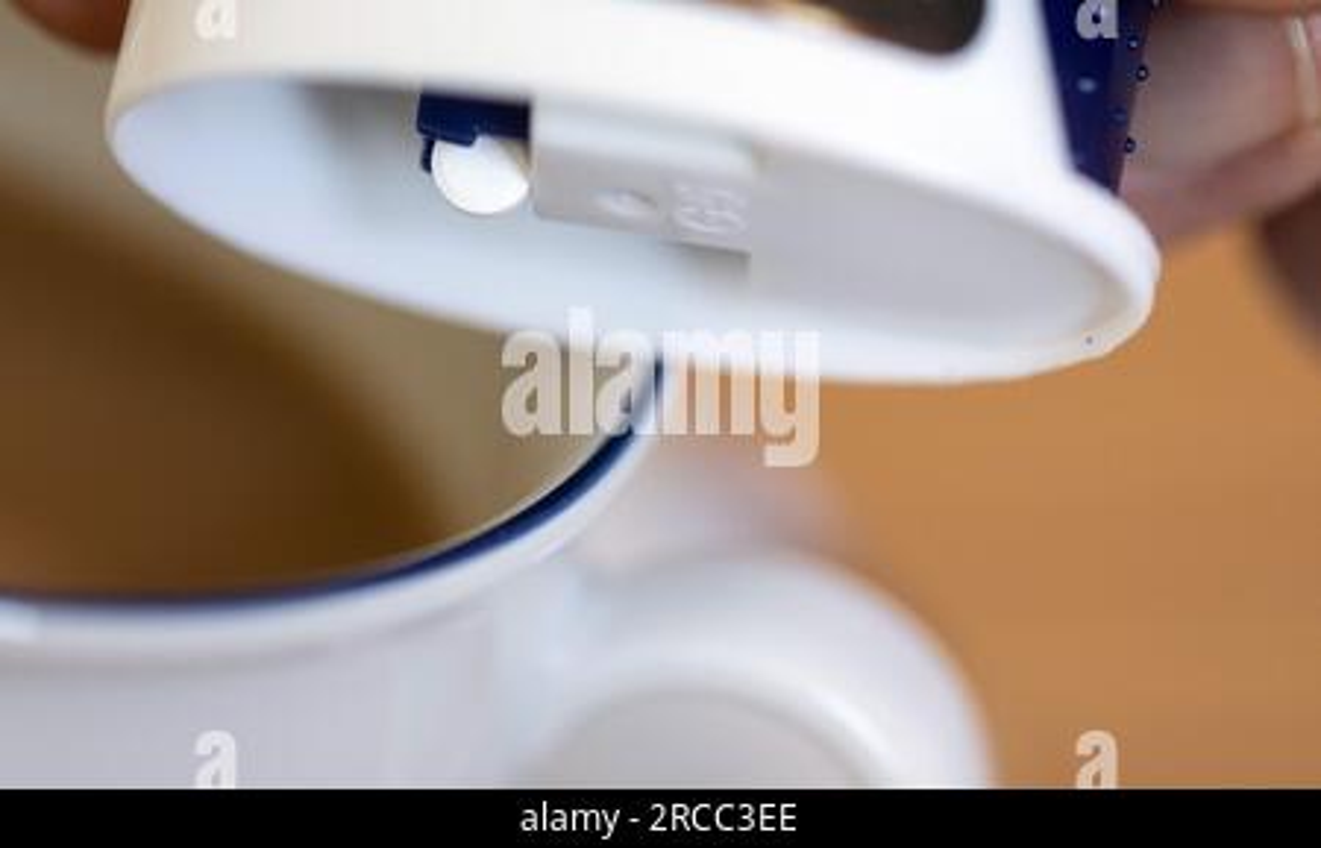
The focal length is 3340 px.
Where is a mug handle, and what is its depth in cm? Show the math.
Position in the image: (744, 685)
Endpoints: (538, 679), (967, 696)
Size in the image = √((967 − 538)² + (696 − 679)²) = 429 px
Real size ≈ 2.9 cm
Distance from the camera = focal length × real size ÷ size in the image = 3340 × 2.9 ÷ 429 = 22.6 cm
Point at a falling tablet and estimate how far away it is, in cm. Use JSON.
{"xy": [482, 174], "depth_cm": 17.8}
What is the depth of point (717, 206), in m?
0.18
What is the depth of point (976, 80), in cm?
16.2
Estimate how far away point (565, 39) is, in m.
0.16
